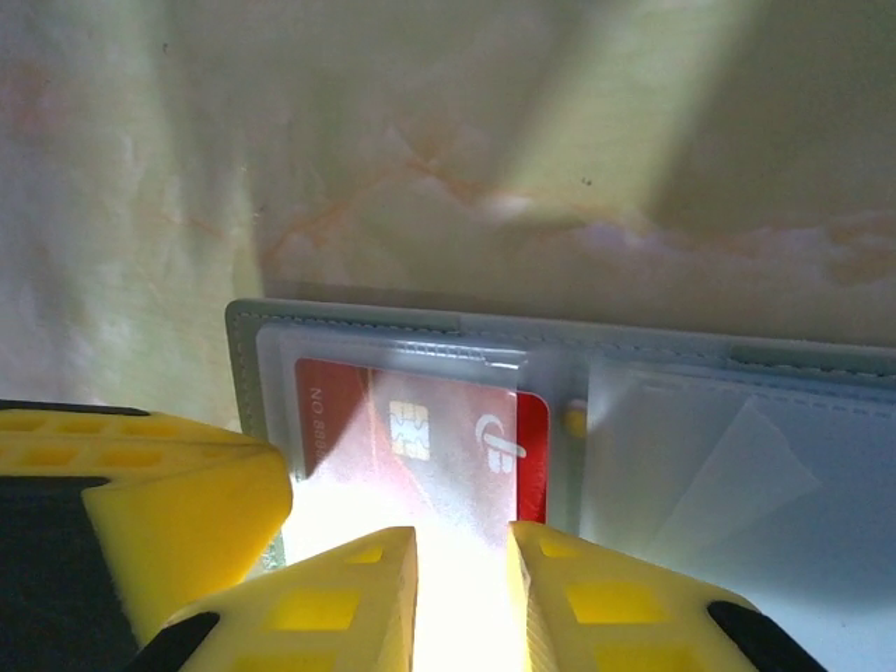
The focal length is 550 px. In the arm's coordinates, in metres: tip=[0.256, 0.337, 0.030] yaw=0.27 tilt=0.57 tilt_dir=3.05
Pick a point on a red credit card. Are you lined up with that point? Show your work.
Red credit card: pixel (422, 427)
Going straight down, the gripper lands at: (497, 512)
Gap right in the image: about -0.016 m
Gap up in the image: about 0.014 m
Image right, in the arm's axes = (cos(yaw), sin(yaw)) = (cos(0.27), sin(0.27)) = (0.964, 0.267)
Image up, in the arm's axes = (-sin(yaw), cos(yaw)) = (-0.267, 0.964)
Move = gap right * image right + gap up * image up = -0.016 * (0.964, 0.267) + 0.014 * (-0.267, 0.964) = (-0.019, 0.009) m
Goal = tip + move = (0.256, 0.337) + (-0.019, 0.009) = (0.237, 0.346) m
Distance to move = sqrt((-0.019)^2 + 0.009^2) = 0.021 m
Lined up (within 0.02 m)? 0.021 >= 0.02, so no
